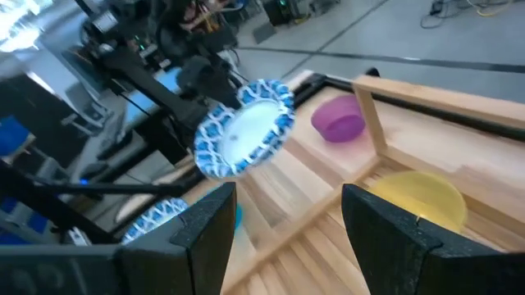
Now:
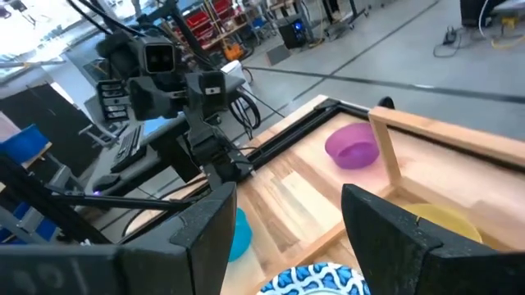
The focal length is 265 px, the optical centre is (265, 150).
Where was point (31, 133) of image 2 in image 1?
[11, 126]
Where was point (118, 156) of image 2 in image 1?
[103, 144]
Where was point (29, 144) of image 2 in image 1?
[9, 137]
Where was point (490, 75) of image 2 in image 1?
[476, 44]
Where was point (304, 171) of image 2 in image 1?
[291, 146]
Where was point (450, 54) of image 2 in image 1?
[437, 24]
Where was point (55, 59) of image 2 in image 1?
[30, 47]
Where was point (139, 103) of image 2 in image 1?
moved
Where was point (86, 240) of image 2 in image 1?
[75, 229]
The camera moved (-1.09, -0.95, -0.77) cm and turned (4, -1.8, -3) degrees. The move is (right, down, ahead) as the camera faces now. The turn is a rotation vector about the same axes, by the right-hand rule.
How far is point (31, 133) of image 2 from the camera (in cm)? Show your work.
Same point in image 1: (11, 126)
Lens distortion: small
With the camera's turn undone = (11, 126) rotated by (-4, 1.8, 3) degrees = (29, 132)
Shift in x = 29 - 31 = -2 px, too small to triangulate
Depth ~ 238.2 cm
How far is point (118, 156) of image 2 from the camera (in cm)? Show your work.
Same point in image 1: (103, 144)
Lens distortion: small
With the camera's turn undone = (103, 144) rotated by (-4, 1.8, 3) degrees = (114, 154)
Shift in x = 114 - 118 = -4 px, too small to triangulate
Depth ~ 116.0 cm
